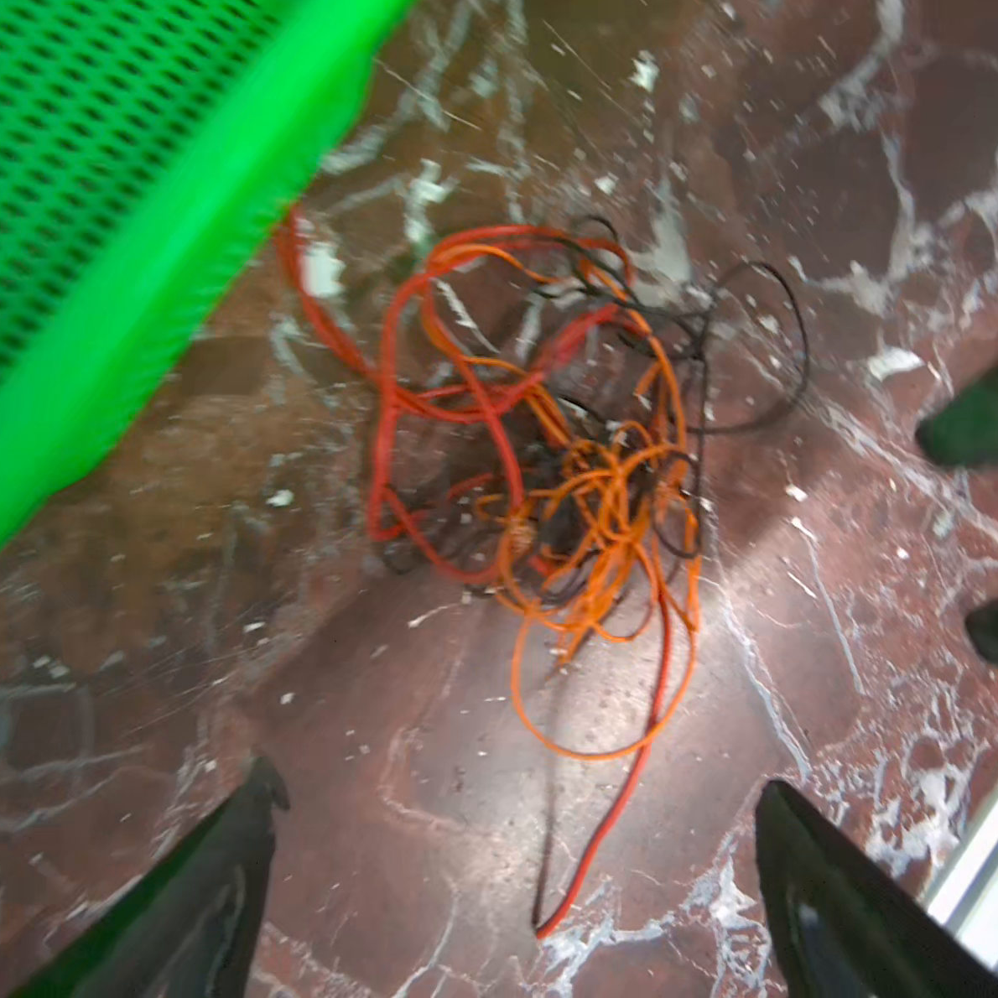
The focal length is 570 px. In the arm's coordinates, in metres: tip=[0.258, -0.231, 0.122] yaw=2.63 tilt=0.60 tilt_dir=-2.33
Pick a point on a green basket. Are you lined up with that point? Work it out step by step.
Green basket: pixel (6, 174)
Going straight down, the gripper lands at: (455, 680)
Offset right in the image ≈ -0.150 m
Offset up in the image ≈ 0.158 m
Image right, in the arm's axes = (cos(yaw), sin(yaw)) = (cos(2.63), sin(2.63)) = (-0.872, 0.490)
Image up, in the arm's axes = (-sin(yaw), cos(yaw)) = (-0.490, -0.872)
Move = offset right × image right + offset up × image up = -0.150 × (-0.872, 0.490) + 0.158 × (-0.490, -0.872) = (0.053, -0.211) m
Goal = tip + move = (0.258, -0.231) + (0.053, -0.211) = (0.311, -0.442) m
Distance to move = √(0.053² + (-0.211)²) = 0.218 m
Lined up (within 0.02 m)? 0.218 ≥ 0.02, so no
